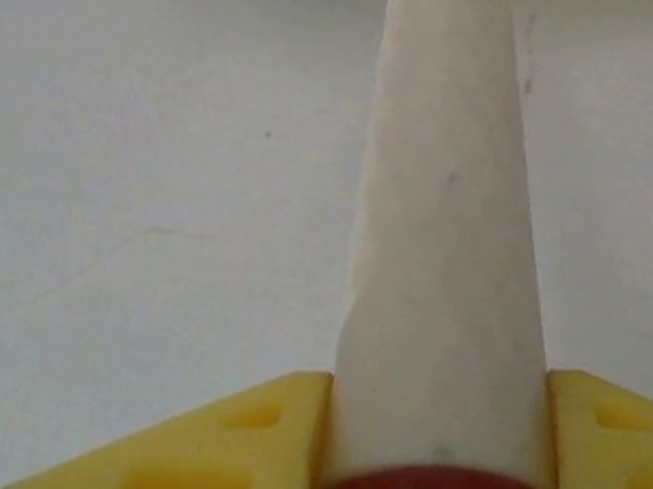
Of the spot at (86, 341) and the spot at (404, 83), the spot at (404, 83) is higher.
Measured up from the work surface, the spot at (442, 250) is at 9.5 centimeters.
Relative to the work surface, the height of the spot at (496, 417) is 10.3 centimeters.
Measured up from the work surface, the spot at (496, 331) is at 9.8 centimeters.
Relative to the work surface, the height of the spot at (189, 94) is 0.0 centimeters.
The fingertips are 9.2 centimeters off the work surface.
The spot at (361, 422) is 10.6 centimeters above the work surface.
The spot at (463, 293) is 9.8 centimeters above the work surface.
